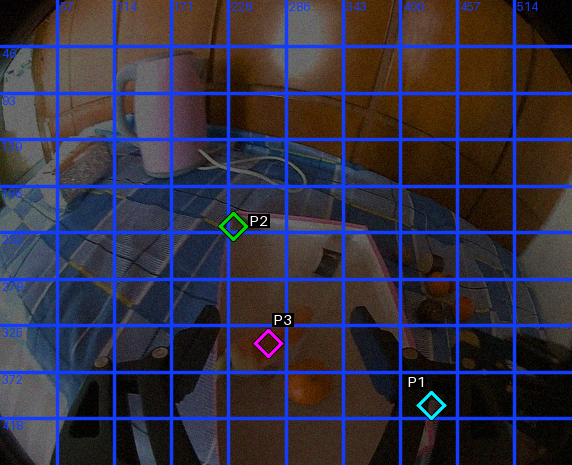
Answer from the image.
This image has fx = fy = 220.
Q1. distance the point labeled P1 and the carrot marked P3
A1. 20.3 cm

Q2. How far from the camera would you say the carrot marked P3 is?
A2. 16.6 cm

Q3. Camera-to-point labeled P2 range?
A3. 26.4 cm

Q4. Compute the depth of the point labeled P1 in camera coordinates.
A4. 15.7 cm

